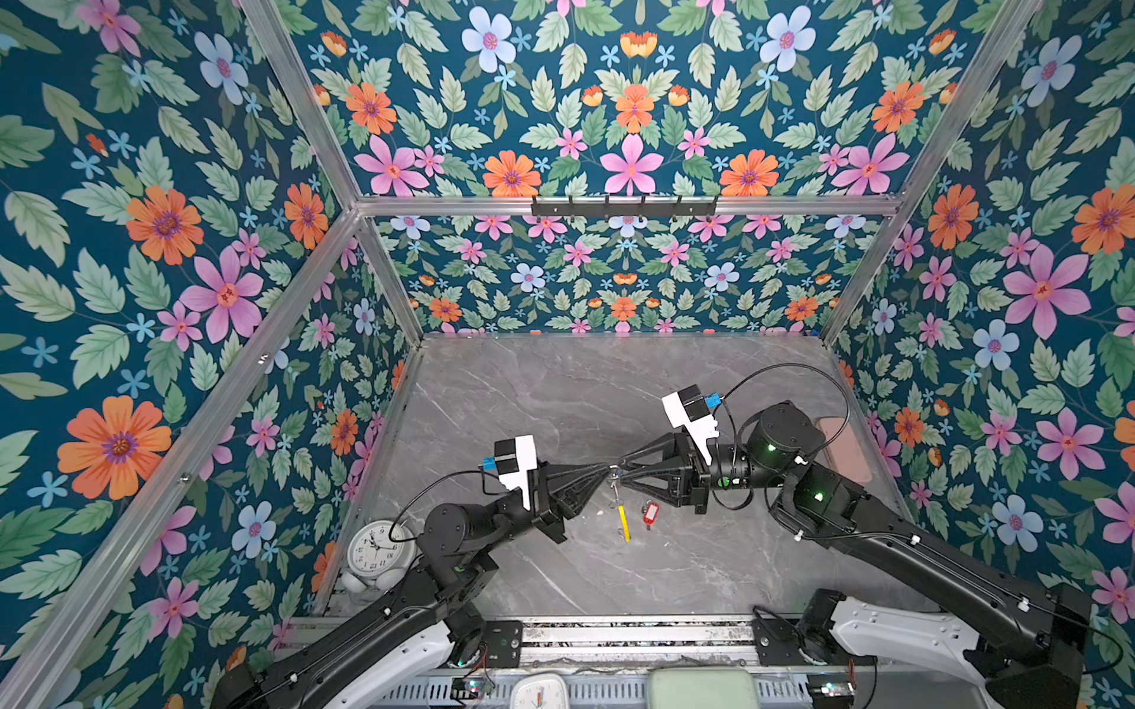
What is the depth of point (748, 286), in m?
1.144
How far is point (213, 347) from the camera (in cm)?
63.4
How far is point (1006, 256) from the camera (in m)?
0.727
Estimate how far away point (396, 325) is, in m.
1.186
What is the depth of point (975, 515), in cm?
79.5
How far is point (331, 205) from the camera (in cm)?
90.1
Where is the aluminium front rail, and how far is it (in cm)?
(669, 641), 76.8 cm
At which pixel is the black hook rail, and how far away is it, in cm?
(606, 208), 93.4 cm
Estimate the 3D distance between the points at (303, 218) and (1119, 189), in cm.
127.6
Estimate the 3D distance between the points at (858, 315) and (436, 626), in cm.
118.1
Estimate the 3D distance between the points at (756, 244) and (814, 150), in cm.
22.9
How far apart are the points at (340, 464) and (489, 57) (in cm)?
85.1
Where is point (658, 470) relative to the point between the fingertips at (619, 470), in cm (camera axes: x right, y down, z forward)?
4.5, -0.7, -3.1
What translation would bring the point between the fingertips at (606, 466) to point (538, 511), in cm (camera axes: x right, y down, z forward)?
-8.1, 4.5, -4.0
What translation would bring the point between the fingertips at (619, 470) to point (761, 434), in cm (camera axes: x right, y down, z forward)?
15.3, -5.4, -6.7
